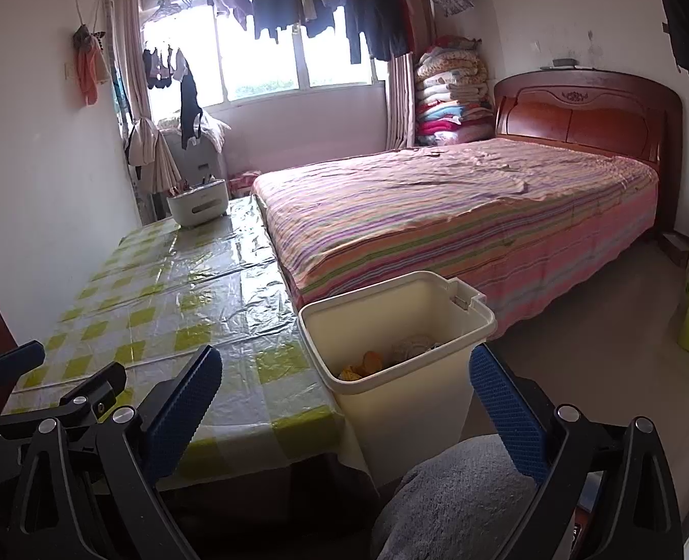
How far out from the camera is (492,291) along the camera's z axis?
0.740m

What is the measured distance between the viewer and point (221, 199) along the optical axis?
0.966m

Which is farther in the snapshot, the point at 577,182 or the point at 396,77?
the point at 396,77

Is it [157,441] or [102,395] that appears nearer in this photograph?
[157,441]

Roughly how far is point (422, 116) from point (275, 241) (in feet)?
8.309

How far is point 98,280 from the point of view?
2.195 ft

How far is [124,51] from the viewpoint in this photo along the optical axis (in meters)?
1.186

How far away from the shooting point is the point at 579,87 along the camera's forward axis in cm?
138.8

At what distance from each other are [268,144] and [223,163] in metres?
0.559

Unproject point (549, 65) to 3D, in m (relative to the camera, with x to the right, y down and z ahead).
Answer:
(1.542, -1.573, 1.551)

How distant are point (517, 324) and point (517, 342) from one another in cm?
9.3

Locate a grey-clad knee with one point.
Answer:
(450, 504)

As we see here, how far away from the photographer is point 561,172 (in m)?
1.038

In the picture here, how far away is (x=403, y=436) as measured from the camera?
1.246 feet

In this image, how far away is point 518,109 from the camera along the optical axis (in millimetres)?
1956

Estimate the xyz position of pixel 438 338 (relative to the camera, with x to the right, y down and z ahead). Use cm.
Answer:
(14.6, 9.3, 47.0)

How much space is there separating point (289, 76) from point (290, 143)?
2.215 feet

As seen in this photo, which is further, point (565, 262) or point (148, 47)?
point (148, 47)
